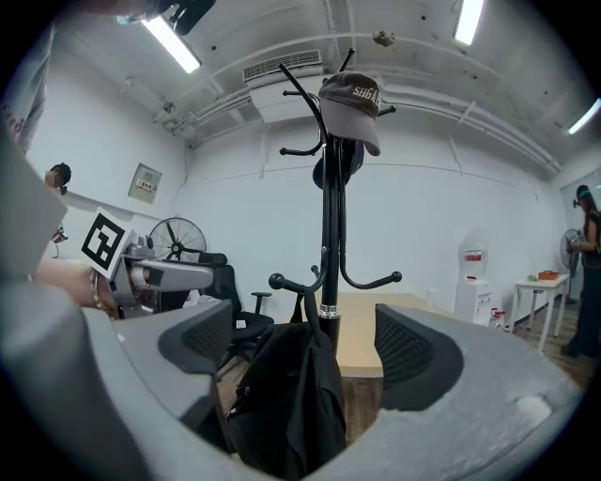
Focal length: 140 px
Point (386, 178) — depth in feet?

4.4

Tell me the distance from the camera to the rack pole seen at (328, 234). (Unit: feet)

0.9

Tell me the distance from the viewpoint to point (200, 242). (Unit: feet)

5.3

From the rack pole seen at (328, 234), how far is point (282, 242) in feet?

4.1

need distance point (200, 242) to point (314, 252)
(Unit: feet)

4.8

